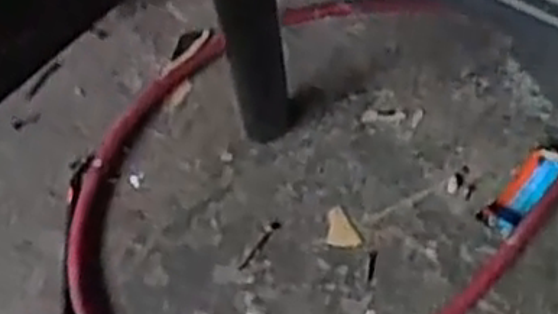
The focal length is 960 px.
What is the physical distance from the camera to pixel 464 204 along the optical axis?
78.1 cm

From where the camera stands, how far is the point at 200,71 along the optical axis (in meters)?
0.871

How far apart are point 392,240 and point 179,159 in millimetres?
194

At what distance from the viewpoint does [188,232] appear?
802 millimetres

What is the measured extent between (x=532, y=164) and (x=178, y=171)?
0.970ft

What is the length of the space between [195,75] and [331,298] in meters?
0.242

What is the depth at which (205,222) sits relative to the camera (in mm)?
804

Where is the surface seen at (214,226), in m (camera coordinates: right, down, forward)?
(-0.052, 0.056, 0.802)

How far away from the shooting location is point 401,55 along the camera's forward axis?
846 millimetres

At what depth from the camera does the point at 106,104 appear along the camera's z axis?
875mm

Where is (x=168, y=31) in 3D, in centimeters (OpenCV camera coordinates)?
(-10.0, -11.5, 88.8)

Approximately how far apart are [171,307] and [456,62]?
31.6 cm

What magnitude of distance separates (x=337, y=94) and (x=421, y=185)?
0.117 m

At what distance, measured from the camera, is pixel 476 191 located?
78.9 centimetres

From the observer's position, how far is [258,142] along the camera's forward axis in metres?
0.831

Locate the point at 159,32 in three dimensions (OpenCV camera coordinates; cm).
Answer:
(-10.8, -11.4, 88.7)

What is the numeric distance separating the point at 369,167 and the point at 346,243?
0.226ft

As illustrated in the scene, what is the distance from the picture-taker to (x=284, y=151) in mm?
823
